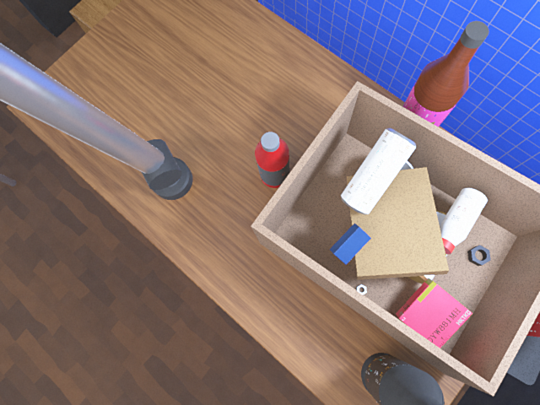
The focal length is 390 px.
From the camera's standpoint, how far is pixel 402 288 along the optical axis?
71.5 cm

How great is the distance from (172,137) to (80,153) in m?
0.201

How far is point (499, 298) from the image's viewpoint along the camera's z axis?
2.105 feet

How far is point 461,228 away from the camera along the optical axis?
2.066 ft

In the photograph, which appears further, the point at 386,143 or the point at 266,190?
the point at 266,190

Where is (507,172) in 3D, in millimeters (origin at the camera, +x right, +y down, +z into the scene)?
(361, -46, 590)

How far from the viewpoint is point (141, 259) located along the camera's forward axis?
1.535 m

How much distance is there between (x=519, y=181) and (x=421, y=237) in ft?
0.543

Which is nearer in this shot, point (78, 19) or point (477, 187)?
point (477, 187)

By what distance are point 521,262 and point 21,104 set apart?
0.748 m

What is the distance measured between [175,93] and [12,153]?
1.239m

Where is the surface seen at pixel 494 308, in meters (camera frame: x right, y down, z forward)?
(0.367, 0.174, 0.636)

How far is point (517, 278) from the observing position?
626 millimetres

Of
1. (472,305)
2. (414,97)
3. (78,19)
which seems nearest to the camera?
(414,97)

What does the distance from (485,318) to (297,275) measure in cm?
32.3

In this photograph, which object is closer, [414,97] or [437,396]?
[437,396]

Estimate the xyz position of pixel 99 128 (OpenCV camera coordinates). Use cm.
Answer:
(-22.3, -9.7, 50.8)

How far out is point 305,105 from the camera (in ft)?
2.720

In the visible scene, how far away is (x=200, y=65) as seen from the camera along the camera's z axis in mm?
871

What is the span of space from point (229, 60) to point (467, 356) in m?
0.739

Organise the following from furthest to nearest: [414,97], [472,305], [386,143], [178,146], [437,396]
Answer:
[178,146] > [472,305] > [414,97] > [386,143] > [437,396]

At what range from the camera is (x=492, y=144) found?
44.55 inches

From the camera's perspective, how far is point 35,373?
1447mm
